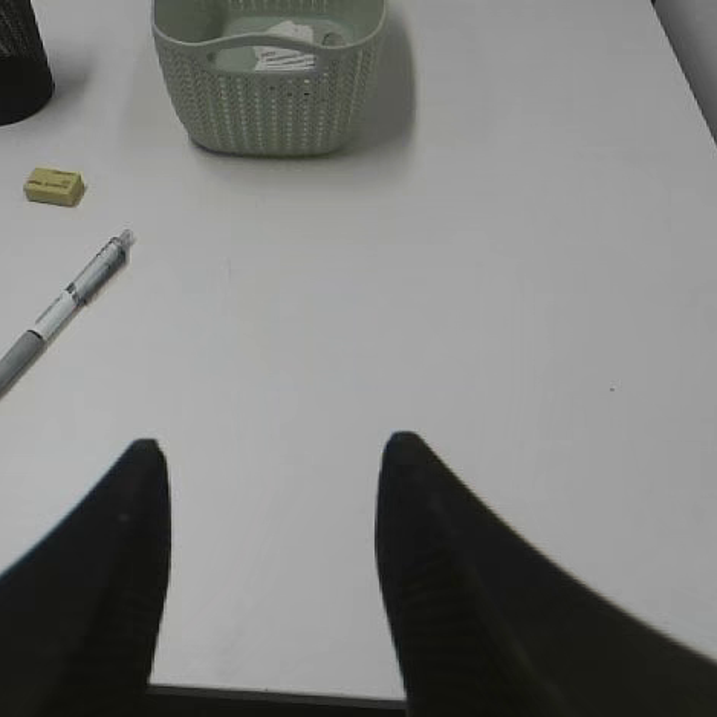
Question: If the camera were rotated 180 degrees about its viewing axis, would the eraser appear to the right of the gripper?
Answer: Yes

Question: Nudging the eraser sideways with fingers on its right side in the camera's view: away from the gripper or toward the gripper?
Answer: Away from the gripper

